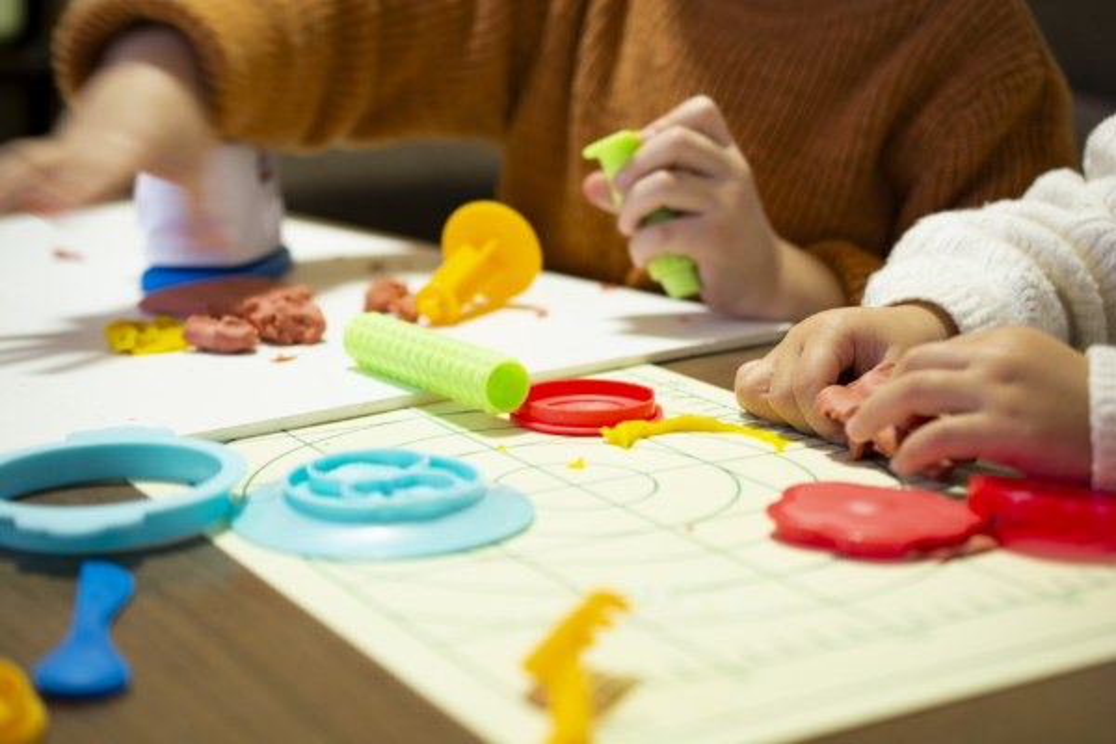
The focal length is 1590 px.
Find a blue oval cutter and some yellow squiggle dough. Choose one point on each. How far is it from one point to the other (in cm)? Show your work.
Blue oval cutter: pixel (380, 508), depth ≈ 56.8 cm
Yellow squiggle dough: pixel (685, 425), depth ≈ 68.8 cm
Gap across the image ≈ 12.2 cm
Depth gap = 68.8 - 56.8 = 12.0 cm
Distance = √(gap across the image² + depth gap²) = √(12.2² + 12.0²) = 17.1 cm
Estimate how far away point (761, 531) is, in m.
0.58
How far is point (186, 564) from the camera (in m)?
0.55
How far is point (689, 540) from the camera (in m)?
0.57
